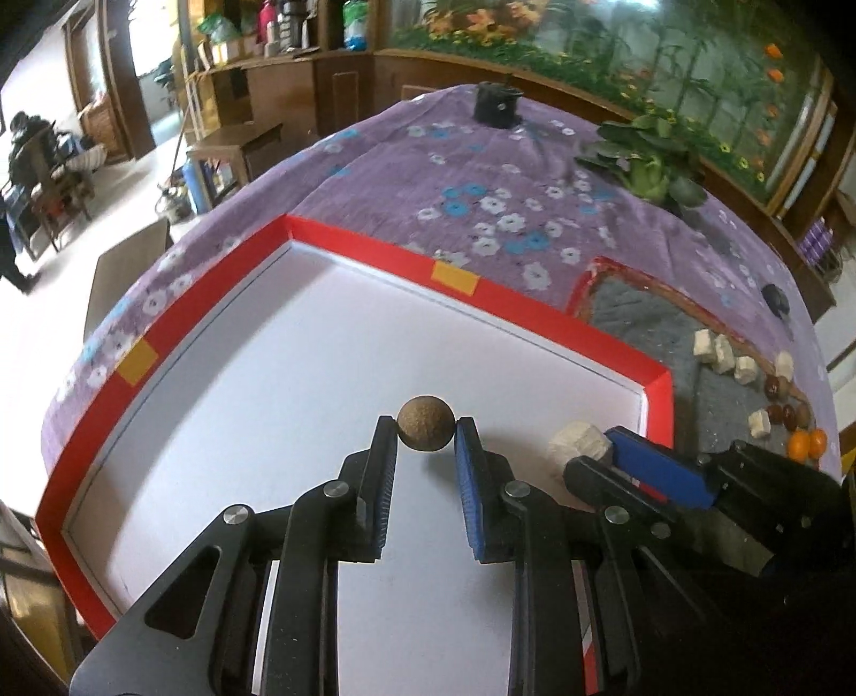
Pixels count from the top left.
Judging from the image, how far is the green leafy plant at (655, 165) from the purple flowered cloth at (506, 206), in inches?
Estimated: 9.0 in.

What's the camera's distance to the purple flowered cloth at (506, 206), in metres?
0.266 m from the camera.

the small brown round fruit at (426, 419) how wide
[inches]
Approximately 0.8 in.

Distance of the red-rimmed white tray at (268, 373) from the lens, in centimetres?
Its depth is about 15.5 cm.

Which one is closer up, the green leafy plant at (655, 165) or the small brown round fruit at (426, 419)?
I'd say the small brown round fruit.

